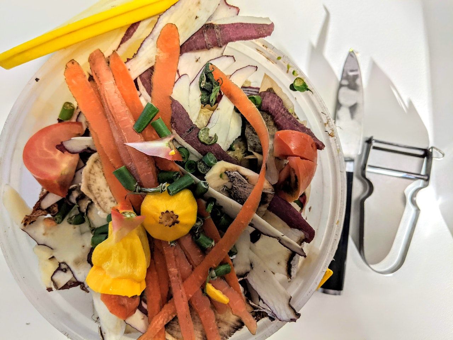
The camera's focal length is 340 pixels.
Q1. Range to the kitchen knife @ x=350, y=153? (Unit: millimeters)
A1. Estimated at 309 millimeters.

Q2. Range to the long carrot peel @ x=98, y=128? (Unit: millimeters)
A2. Estimated at 227 millimeters.

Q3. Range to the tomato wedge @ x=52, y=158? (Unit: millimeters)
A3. Estimated at 244 millimeters.

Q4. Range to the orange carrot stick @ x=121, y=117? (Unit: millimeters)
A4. Estimated at 222 millimeters.

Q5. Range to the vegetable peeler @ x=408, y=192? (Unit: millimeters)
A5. Estimated at 328 millimeters.

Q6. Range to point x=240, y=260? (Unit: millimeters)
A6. Estimated at 249 millimeters.

